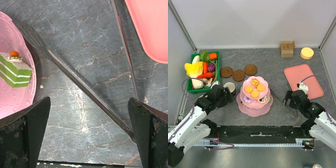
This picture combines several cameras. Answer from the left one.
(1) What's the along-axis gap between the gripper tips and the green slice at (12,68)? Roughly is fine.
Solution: 0.07 m
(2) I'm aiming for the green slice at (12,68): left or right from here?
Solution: Left
